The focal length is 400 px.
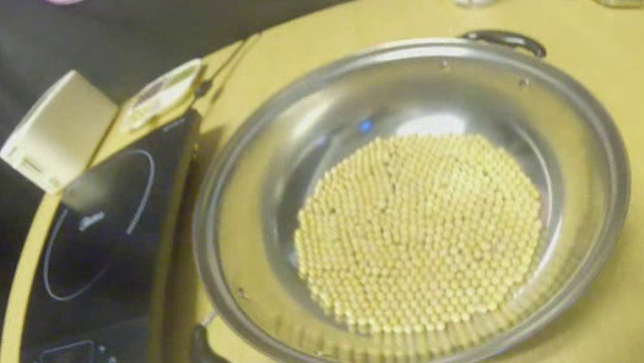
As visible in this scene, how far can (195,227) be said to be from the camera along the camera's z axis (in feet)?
0.893

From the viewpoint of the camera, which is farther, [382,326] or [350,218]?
[350,218]

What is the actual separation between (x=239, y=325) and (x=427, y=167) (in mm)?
194

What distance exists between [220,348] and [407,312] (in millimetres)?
161

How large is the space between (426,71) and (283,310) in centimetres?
24.2

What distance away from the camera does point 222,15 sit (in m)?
0.631

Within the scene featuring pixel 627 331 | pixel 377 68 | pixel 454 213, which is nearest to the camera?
pixel 627 331

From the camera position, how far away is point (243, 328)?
209 millimetres

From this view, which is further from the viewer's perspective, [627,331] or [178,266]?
[178,266]

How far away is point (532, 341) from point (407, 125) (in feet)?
0.750

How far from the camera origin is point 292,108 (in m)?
0.343

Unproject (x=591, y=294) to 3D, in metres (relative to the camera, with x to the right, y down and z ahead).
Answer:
(0.166, 0.072, 0.192)

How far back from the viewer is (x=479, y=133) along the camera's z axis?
0.995 feet

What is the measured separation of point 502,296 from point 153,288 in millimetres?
266

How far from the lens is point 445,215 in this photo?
0.885 ft

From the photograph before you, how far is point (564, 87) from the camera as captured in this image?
0.219 meters

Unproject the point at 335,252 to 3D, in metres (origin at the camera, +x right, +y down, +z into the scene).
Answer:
(0.010, 0.059, 0.288)

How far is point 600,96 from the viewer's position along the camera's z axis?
29.9 centimetres

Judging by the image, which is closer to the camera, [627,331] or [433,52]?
[627,331]

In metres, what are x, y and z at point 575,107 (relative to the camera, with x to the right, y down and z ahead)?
(0.152, -0.064, 0.209)

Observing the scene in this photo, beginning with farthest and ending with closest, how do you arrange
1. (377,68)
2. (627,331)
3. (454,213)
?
(377,68) → (454,213) → (627,331)

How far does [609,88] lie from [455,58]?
0.163 m

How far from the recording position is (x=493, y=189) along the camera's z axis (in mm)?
266
